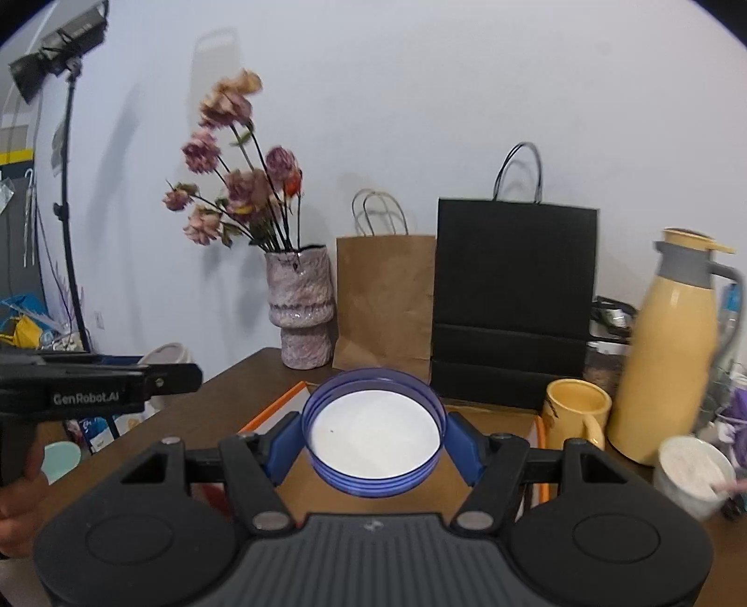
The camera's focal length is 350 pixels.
How much is the width of the vase seen at (299, 281), in mm? Use a full sentence.
From the image, the width of the vase seen at (299, 281) is estimated at 126 millimetres.
camera to the yellow mug seen at (569, 412) distance pls
[mm] Use a full sentence.
The yellow mug seen at (569, 412) has a depth from the camera of 382 millimetres.
distance camera the vase seen at (299, 281)
[mm] Use a full sentence.
The vase seen at (299, 281) appears at a camera distance of 624 millimetres.
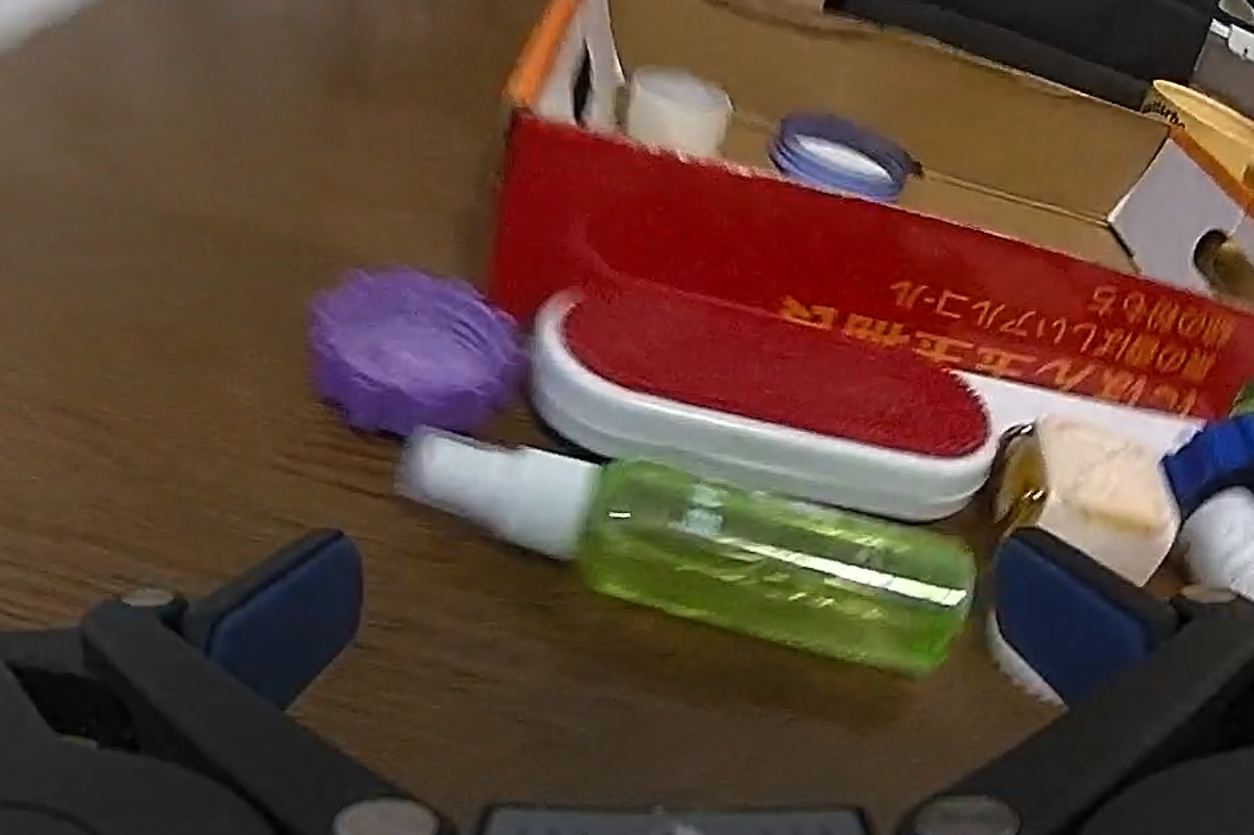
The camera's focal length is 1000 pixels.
How much is the width of the cap seen at (520, 495), in mm? Use a full sentence.
From the image, the width of the cap seen at (520, 495) is estimated at 19 millimetres.
camera to the purple lid seen at (408, 350) distance pls
[mm] Use a full sentence.
The purple lid seen at (408, 350) has a depth from the camera of 246 millimetres.
distance camera the cap seen at (520, 495)
[mm] Use a full sentence.
The cap seen at (520, 495) appears at a camera distance of 212 millimetres.
